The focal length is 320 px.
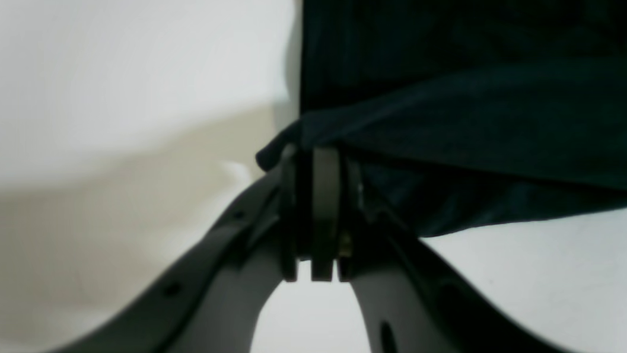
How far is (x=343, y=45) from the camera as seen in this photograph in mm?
141

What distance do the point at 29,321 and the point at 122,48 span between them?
0.177 meters

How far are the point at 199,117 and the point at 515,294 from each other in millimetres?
178

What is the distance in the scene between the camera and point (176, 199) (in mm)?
170

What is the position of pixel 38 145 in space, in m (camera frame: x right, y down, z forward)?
(-0.152, -0.017, 0.177)

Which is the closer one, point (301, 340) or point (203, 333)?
point (203, 333)

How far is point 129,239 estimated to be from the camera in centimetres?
17.7

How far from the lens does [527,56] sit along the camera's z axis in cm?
14.0

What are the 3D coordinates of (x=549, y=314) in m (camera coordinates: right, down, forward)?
(0.115, 0.067, 0.153)

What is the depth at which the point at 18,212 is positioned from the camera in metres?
0.186

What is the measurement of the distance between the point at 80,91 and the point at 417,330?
0.634 ft

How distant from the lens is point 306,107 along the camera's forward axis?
145 mm

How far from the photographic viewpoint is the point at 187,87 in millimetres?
161

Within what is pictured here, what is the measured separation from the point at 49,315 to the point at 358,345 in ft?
0.610

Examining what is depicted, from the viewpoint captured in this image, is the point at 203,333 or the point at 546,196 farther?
the point at 546,196

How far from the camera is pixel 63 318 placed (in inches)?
7.53

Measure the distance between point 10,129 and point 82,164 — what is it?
4.7 centimetres

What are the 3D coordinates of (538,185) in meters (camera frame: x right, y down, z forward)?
(0.102, 0.004, 0.144)

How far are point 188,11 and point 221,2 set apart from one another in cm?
1.7

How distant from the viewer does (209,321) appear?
0.062 metres
